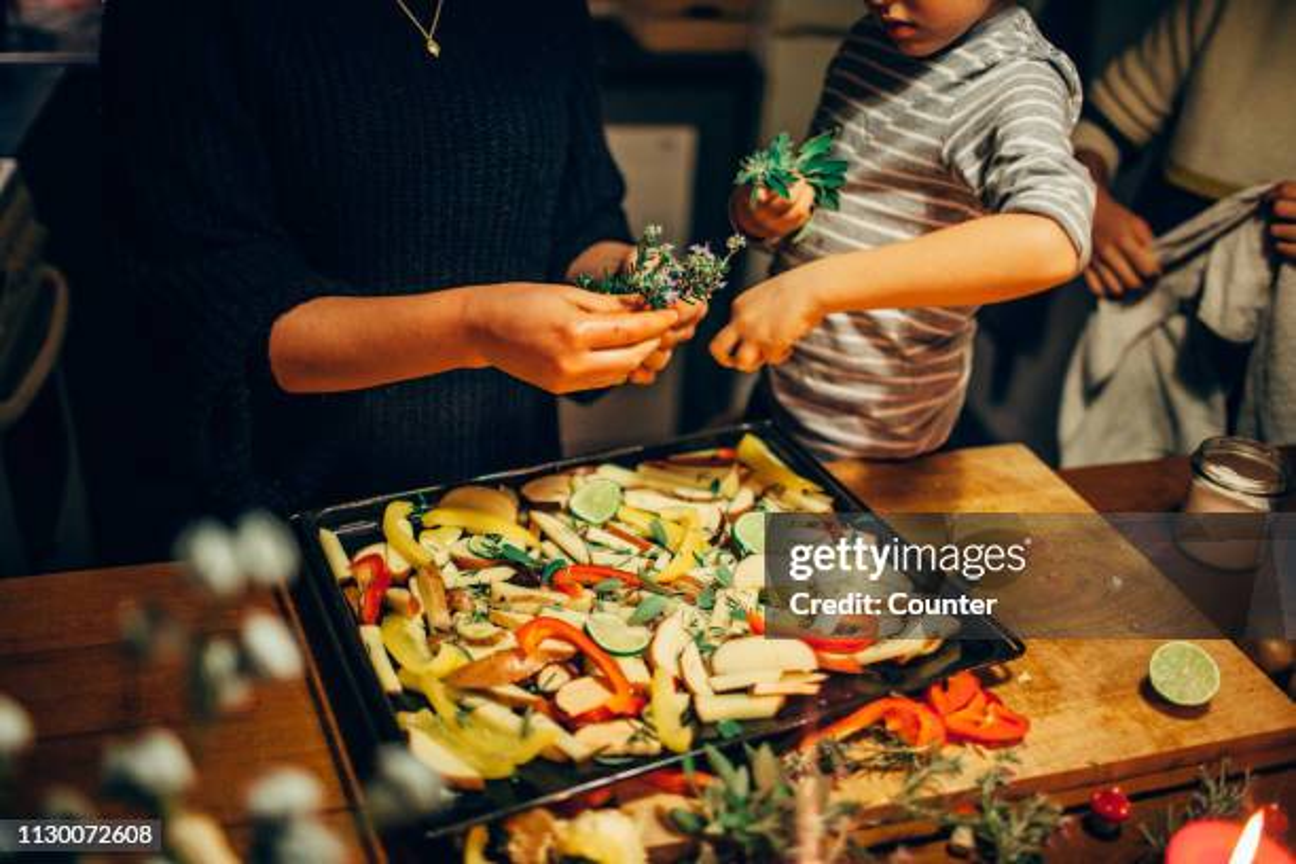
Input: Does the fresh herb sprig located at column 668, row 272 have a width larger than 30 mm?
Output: yes
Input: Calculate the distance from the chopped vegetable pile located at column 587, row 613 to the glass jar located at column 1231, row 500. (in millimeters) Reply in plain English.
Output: Straight-line distance, the chopped vegetable pile located at column 587, row 613 to the glass jar located at column 1231, row 500: 485 mm.
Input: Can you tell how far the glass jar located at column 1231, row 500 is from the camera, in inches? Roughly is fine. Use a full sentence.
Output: Looking through the camera, the glass jar located at column 1231, row 500 is about 47 in away.
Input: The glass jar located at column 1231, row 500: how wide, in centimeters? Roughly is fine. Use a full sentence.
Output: The real-world width of the glass jar located at column 1231, row 500 is close to 6 cm.
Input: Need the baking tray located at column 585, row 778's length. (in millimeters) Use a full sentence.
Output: Judging from the image, the baking tray located at column 585, row 778 is about 445 mm long.
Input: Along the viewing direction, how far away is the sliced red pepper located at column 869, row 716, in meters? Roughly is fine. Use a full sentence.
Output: From where the picture was taken, the sliced red pepper located at column 869, row 716 is about 1.02 m away.
